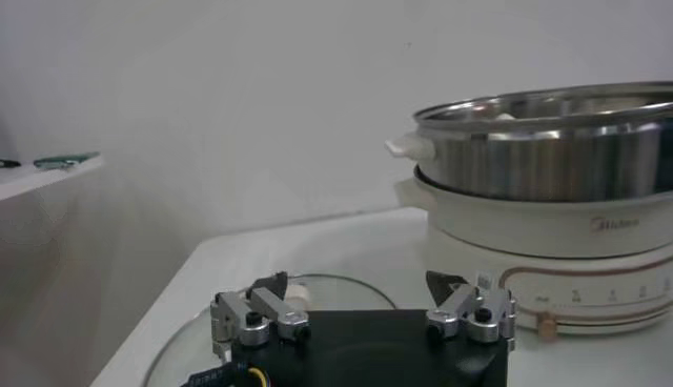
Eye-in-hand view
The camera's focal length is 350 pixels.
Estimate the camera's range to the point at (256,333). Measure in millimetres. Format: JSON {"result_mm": 151}
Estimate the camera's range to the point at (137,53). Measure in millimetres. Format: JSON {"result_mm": 625}
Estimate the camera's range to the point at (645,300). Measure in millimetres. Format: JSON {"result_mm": 310}
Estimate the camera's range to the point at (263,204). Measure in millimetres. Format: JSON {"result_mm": 726}
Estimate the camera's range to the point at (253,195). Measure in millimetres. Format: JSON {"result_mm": 718}
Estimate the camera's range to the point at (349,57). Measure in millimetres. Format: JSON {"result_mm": 647}
